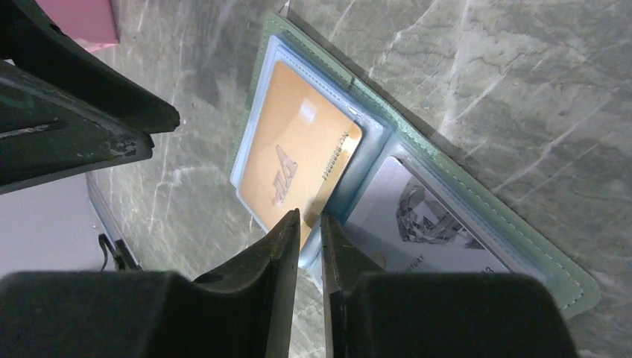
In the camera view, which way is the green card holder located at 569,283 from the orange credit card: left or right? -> right
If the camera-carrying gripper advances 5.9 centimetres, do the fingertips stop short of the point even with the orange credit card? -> no
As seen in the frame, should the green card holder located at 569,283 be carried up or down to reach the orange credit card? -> up
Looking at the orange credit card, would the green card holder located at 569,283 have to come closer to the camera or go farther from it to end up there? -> farther
